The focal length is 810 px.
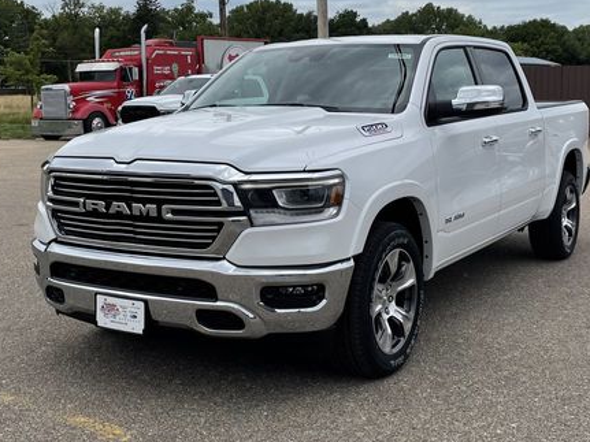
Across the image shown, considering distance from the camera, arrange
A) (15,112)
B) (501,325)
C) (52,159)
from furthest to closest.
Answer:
1. (15,112)
2. (501,325)
3. (52,159)

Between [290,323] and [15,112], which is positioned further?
[15,112]

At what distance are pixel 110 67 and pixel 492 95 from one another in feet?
72.6

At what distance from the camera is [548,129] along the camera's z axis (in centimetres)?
632

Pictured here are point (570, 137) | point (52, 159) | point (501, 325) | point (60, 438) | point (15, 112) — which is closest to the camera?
point (60, 438)

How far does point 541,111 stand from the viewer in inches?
251

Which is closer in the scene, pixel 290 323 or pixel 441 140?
pixel 290 323

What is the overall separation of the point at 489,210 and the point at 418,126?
1.09m

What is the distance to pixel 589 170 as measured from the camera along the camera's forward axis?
758 cm

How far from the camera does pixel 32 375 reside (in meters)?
4.29

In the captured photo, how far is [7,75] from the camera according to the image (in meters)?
57.3

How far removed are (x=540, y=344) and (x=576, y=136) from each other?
9.65 feet

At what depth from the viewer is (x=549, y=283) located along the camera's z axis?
613cm

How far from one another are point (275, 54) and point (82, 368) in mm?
2478

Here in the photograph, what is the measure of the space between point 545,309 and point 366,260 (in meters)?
2.05

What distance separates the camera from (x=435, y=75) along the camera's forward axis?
4999 millimetres

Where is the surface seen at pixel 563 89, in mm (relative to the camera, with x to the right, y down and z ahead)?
(8780, -4301, 26035)

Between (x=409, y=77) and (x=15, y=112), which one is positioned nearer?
(x=409, y=77)

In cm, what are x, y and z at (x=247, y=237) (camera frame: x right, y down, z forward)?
(-21, 7, 360)

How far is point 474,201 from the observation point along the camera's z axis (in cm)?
506

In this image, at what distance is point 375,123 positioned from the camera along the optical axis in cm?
425

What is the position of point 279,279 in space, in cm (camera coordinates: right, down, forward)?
(-7, 26, 361)

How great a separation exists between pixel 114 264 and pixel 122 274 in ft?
0.23
